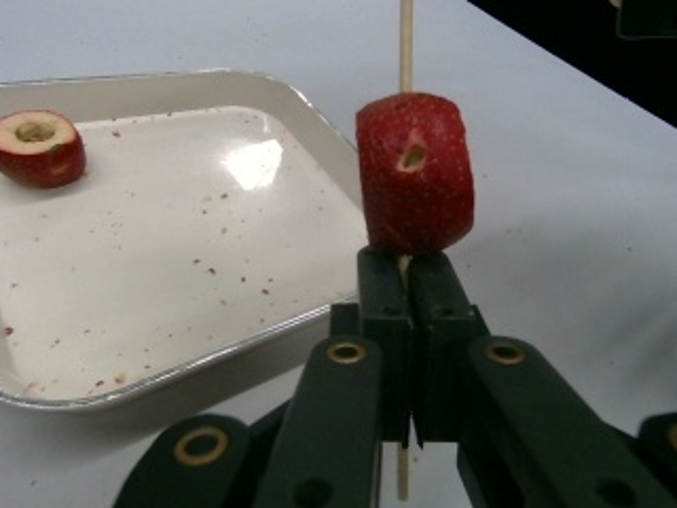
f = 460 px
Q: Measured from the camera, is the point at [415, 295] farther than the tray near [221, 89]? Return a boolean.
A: False
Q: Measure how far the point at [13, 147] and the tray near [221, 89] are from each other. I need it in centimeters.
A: 10.2 cm.
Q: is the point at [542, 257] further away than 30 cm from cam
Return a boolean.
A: False
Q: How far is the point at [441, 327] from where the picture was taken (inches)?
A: 2.9 in.
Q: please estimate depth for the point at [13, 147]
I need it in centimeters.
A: 16.1 cm.
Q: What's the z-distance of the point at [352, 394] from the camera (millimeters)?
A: 61 mm.
